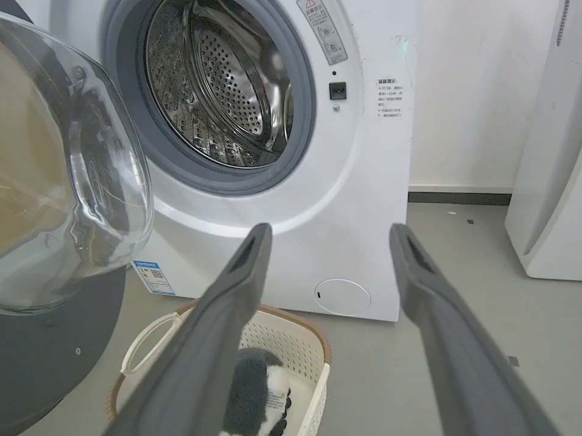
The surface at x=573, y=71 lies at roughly 43.7 centimeters from the camera.
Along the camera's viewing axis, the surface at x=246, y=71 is 75.4 centimeters out.
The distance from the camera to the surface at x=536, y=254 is 58.9 centimeters.
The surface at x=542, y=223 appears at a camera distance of 57.9 centimeters.
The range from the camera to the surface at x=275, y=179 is 49.5 centimeters.
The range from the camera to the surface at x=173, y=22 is 53.8 centimeters.
